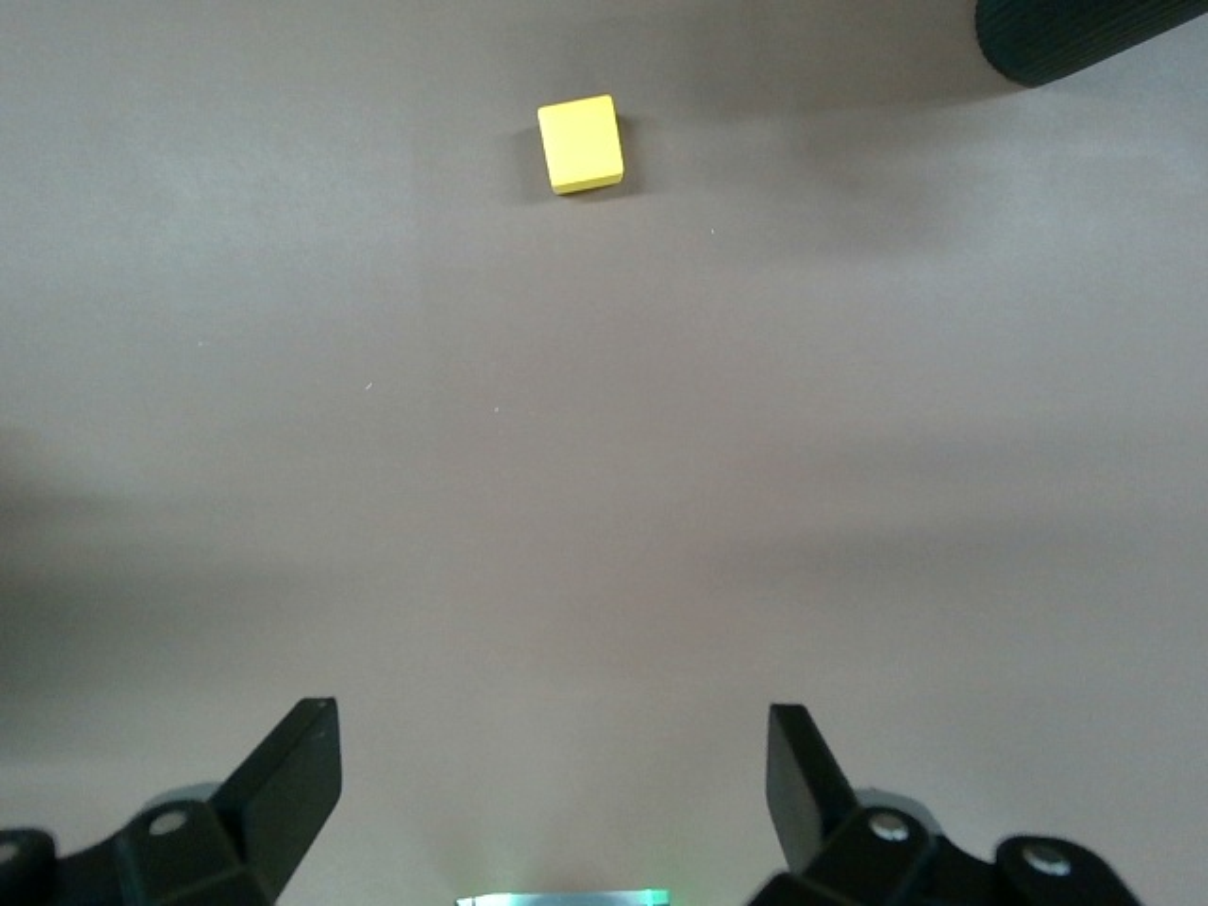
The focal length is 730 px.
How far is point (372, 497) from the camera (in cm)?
58.1
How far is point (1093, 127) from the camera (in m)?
0.526
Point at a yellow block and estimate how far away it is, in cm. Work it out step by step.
Position in the image: (580, 136)
Opposite edges: (573, 100), (591, 187)
Size in pixels = √((591 - 573)² + (187 - 100)²) = 89 px
Real size ≈ 5.5 cm
Distance from the camera = focal length · real size / size in pixels = 730 · 5.5 / 89 = 45.1 cm
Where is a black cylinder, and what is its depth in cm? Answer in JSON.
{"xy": [1039, 42], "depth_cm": 46.0}
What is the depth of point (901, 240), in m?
0.543
